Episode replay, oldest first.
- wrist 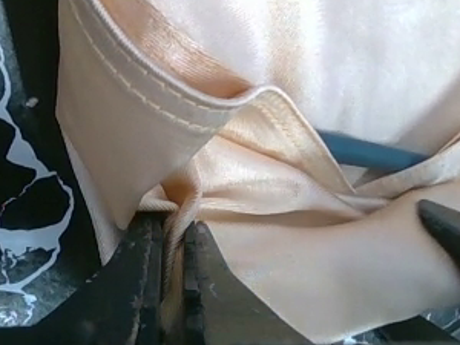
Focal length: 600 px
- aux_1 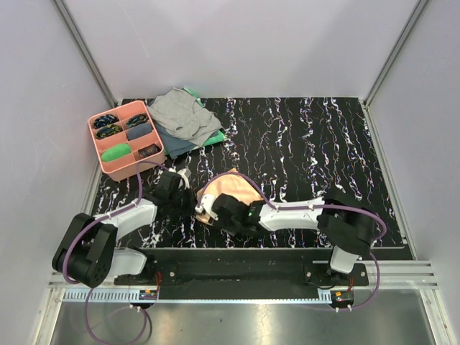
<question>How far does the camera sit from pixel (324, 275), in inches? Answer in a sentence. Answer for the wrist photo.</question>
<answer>It's 6.7 inches away.</answer>
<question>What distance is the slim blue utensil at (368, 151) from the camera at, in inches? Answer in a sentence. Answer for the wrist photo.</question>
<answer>The depth is 7.7 inches.</answer>
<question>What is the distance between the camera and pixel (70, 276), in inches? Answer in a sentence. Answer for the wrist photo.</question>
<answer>I'd estimate 5.8 inches.</answer>
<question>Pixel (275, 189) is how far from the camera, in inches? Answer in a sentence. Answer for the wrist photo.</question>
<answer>It's roughly 6.6 inches from the lens.</answer>
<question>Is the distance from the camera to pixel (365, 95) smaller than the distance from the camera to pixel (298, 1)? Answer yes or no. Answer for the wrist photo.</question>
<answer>No</answer>
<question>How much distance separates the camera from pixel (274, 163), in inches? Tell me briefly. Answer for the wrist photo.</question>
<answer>Estimated at 6.6 inches.</answer>
